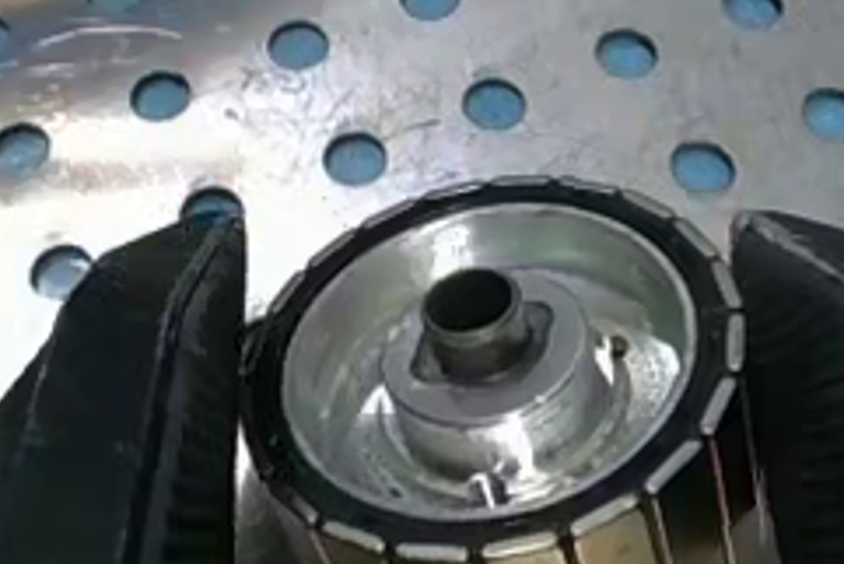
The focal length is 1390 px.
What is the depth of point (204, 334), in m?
0.089
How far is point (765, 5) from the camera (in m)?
0.139
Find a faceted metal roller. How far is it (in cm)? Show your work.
Position in the image: (495, 387)
Endpoints: (262, 473), (748, 442)
Apparent size = √((748 - 262)² + (473 - 442)²) = 487 px
True size ≈ 3.3 cm
Depth = focal length · true size / apparent size = 1390 · 3.3 / 487 = 9.4 cm
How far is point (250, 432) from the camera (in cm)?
9.8
